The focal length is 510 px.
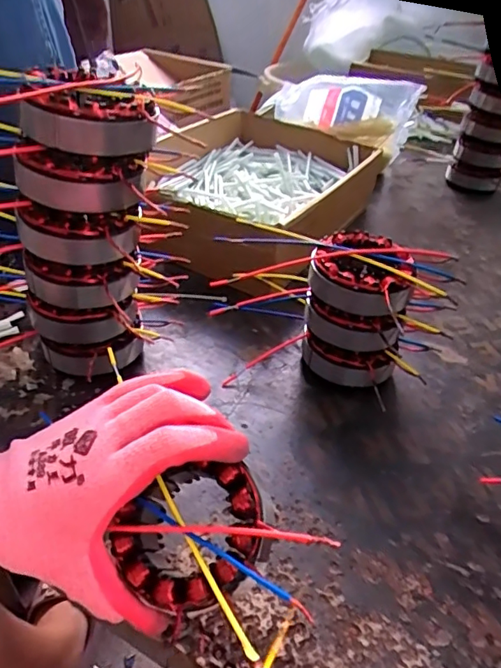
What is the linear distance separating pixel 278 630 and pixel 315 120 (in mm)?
733

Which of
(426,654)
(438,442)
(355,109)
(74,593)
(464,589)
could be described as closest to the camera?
(74,593)

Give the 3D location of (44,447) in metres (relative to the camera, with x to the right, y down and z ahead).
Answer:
(-0.109, 0.060, 0.271)

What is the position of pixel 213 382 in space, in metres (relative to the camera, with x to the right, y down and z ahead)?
(-0.034, 0.043, 0.460)

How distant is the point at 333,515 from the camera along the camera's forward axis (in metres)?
0.365

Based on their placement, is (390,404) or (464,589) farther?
(390,404)

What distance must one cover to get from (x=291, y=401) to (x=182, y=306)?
15.9cm

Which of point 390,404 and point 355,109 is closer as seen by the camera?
point 390,404

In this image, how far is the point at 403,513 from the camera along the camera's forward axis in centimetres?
36.9

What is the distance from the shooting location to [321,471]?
39.4 cm

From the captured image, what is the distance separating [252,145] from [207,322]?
0.380 meters

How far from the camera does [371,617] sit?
31.2cm

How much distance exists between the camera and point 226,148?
2.477 ft

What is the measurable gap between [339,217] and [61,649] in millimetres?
599

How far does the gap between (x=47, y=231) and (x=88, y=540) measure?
0.207 meters

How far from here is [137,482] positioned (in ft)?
0.836

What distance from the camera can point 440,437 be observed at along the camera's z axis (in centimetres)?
43.0

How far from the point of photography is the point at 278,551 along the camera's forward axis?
0.341 metres

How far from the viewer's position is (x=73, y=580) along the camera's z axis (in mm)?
260

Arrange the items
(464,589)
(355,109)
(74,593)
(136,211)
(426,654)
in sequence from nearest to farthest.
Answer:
(74,593) → (426,654) → (464,589) → (136,211) → (355,109)

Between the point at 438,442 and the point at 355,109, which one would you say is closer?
the point at 438,442

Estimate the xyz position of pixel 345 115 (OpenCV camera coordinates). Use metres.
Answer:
(0.152, -0.348, 0.816)

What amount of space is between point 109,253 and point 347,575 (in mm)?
272
